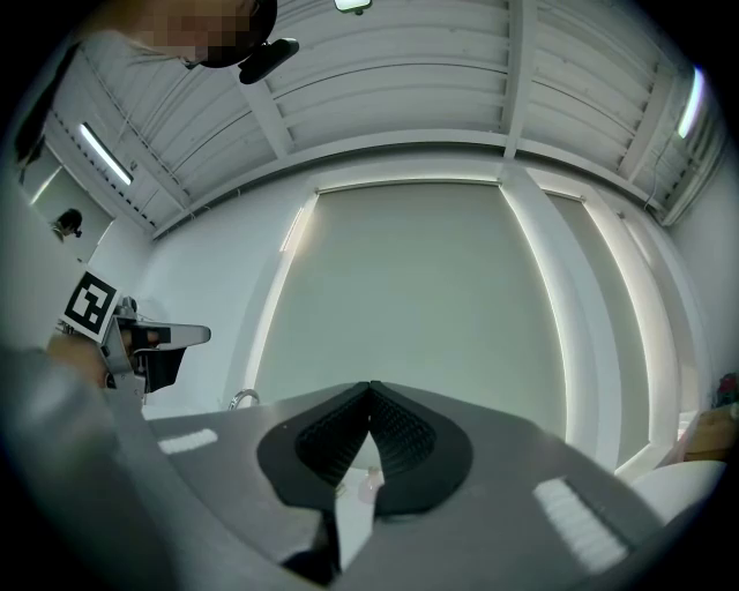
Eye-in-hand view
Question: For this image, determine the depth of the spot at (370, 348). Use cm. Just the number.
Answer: 74.5

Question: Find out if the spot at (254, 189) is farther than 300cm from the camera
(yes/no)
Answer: no

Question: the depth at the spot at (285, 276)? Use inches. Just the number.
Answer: 40.0

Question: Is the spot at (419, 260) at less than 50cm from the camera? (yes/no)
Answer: no

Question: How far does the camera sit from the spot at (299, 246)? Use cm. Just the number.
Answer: 111.7

